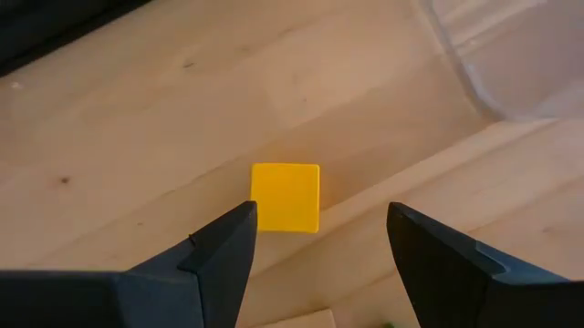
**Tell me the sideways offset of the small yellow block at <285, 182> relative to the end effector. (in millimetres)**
For the small yellow block at <285, 182>: 15 mm to the left.

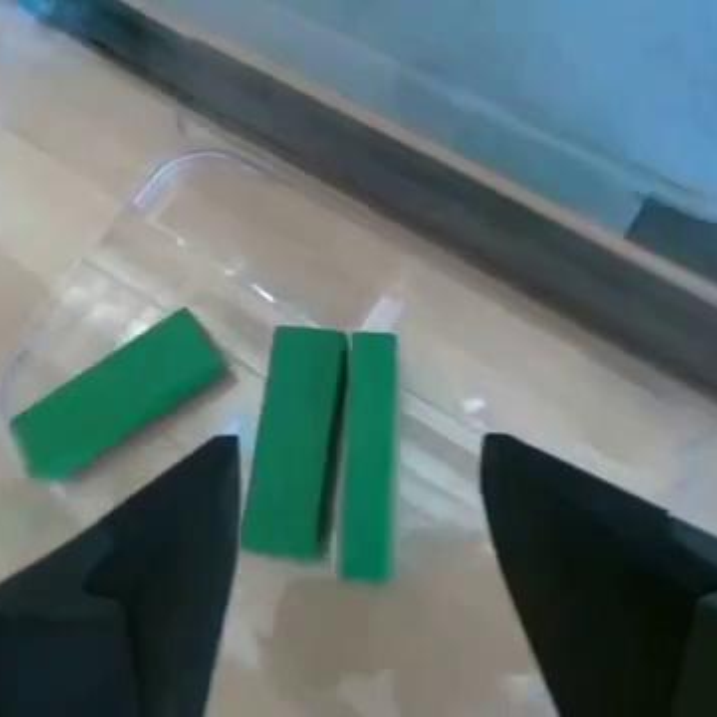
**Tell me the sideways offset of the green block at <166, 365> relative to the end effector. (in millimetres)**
For the green block at <166, 365>: 57 mm to the left.

